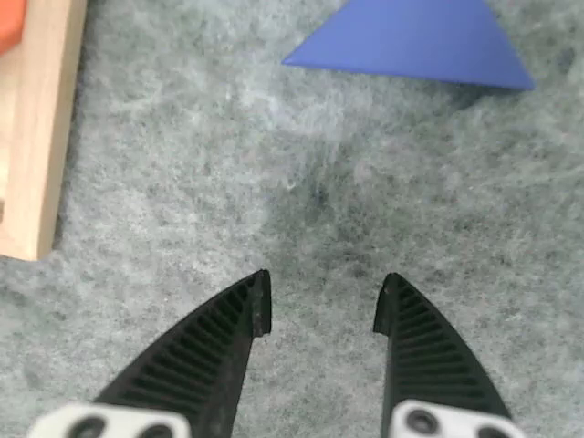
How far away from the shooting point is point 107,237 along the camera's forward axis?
0.126 m

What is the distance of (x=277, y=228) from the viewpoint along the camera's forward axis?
0.414 feet

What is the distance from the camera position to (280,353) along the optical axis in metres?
0.138

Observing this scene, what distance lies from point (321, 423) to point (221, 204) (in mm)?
85

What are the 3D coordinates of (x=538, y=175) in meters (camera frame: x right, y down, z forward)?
(0.071, -0.013, 0.123)

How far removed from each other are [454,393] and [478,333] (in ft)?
0.205

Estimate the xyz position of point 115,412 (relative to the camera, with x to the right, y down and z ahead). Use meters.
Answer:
(-0.033, 0.034, 0.073)

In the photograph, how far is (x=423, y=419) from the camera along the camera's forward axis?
0.241ft

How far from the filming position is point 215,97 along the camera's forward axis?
115mm

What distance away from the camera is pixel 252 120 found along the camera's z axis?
0.386 ft

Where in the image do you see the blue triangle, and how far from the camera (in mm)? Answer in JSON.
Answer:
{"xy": [420, 41], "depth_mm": 105}

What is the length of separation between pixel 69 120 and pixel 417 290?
107 mm

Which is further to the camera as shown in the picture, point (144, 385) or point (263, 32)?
point (263, 32)

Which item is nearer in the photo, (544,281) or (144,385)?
(144,385)

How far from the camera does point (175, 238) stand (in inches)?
4.97

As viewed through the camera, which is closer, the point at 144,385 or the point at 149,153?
the point at 144,385

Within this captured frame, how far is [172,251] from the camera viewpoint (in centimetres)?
12.7

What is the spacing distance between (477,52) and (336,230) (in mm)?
61
